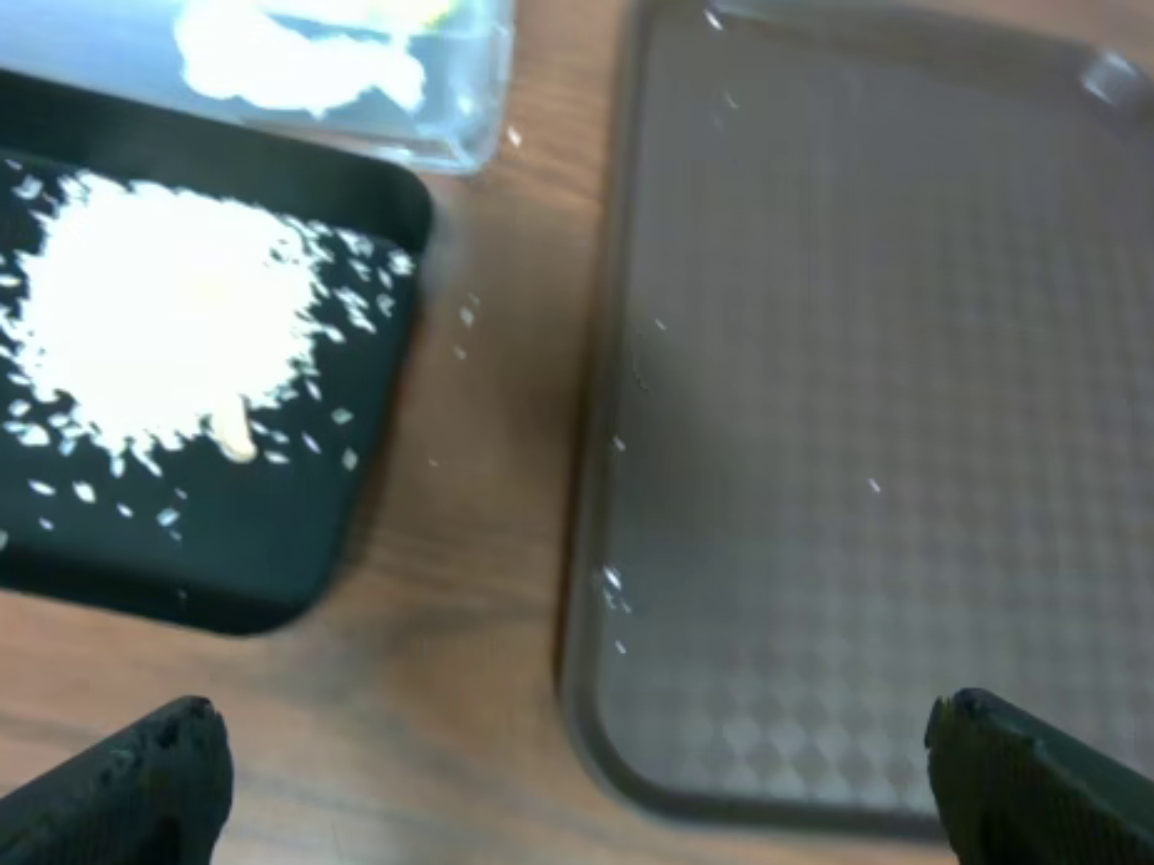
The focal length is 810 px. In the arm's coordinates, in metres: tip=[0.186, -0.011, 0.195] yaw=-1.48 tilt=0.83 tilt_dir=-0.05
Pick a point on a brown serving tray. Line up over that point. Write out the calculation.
Brown serving tray: pixel (896, 499)
Where the gripper would land: (476, 749)
Offset right in the picture ≈ 0.169 m
Offset up in the picture ≈ 0.100 m
Picture right, in the arm's axes = (cos(yaw), sin(yaw)) = (cos(-1.48), sin(-1.48)) = (0.091, -0.996)
Picture up, in the arm's axes = (-sin(yaw), cos(yaw)) = (0.996, 0.091)
Move = offset right × picture right + offset up × picture up = 0.169 × (0.091, -0.996) + 0.100 × (0.996, 0.091) = (0.115, -0.159) m
New position = tip + move = (0.186, -0.011) + (0.115, -0.159) = (0.301, -0.170) m
Length of the move = √(0.115² + (-0.159)²) = 0.196 m
Lined up to begin with (within 0.02 m)? 0.196 ≥ 0.02, so no
